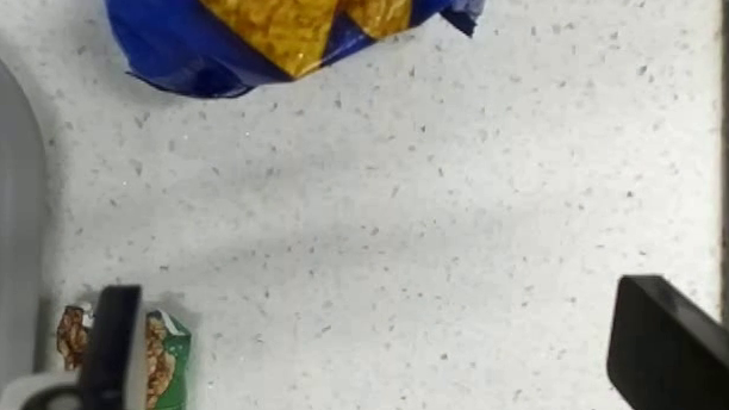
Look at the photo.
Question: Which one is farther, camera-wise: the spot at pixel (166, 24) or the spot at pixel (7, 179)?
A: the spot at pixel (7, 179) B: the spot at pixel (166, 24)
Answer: A

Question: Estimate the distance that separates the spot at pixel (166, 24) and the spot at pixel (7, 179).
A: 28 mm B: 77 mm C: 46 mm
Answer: B

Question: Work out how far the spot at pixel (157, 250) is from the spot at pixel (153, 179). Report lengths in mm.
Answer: 27 mm

